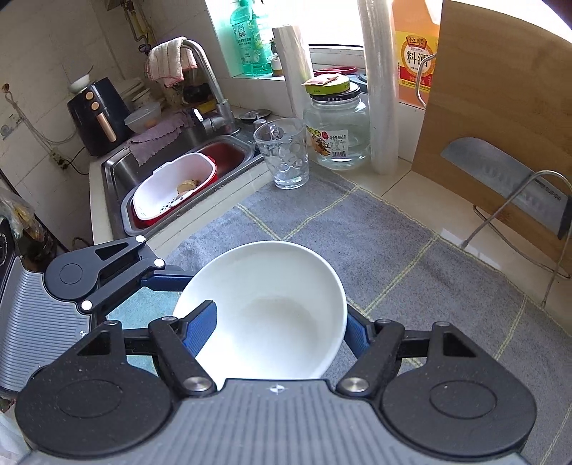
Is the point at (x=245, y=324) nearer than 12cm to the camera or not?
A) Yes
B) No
B
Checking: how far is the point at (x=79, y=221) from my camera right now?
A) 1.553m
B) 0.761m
A
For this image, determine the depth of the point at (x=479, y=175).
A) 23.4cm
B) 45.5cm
A
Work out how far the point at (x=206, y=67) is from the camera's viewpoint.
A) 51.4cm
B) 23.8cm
A
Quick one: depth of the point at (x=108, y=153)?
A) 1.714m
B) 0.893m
B
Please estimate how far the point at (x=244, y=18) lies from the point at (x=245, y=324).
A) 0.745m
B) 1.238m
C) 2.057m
A
